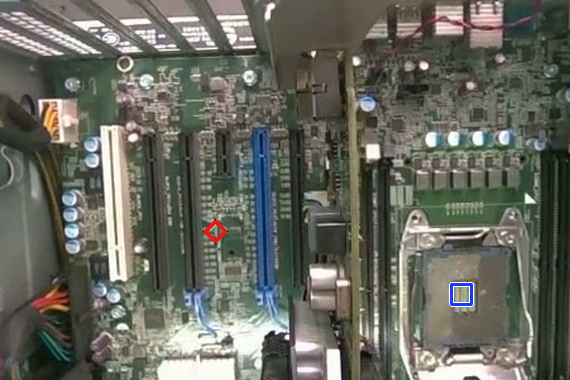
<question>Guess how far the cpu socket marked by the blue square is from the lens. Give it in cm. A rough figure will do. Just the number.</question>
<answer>29</answer>
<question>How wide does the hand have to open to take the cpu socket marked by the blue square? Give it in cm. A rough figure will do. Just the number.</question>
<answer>7</answer>
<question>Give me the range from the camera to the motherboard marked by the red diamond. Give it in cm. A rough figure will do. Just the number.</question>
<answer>29</answer>
